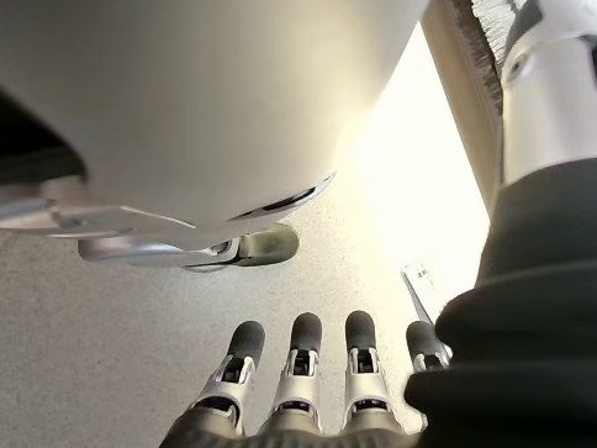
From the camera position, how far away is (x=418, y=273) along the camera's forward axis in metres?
0.649

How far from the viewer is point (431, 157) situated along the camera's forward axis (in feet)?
2.117

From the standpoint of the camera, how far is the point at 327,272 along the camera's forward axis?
62.4cm

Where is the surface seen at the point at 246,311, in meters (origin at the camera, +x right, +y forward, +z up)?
(-0.076, 0.570, -0.129)

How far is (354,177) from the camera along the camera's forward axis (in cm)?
63.2

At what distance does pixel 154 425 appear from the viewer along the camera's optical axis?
54.4 centimetres

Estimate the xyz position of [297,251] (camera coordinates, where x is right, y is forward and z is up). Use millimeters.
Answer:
(1, 617, -42)

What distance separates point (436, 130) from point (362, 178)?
0.153m

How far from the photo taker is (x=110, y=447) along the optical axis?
0.544 metres

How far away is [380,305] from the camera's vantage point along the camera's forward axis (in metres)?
0.641

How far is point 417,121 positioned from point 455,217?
0.181 m

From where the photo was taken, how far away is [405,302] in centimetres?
64.7

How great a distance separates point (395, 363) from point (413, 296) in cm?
11.9

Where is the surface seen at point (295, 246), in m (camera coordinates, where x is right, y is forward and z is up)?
(-0.003, 0.619, -0.034)

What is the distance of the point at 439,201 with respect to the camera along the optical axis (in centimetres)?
65.3

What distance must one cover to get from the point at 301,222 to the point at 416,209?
0.675ft
